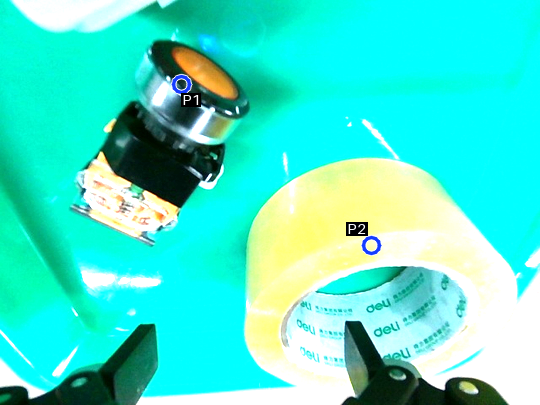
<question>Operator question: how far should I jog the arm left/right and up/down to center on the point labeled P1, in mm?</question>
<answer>14 mm to the left; 102 mm up</answer>
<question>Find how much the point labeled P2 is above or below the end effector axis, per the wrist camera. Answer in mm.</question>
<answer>54 mm up</answer>
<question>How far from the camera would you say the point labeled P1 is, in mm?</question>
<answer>about 89 mm</answer>
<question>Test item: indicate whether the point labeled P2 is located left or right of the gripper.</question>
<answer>right</answer>
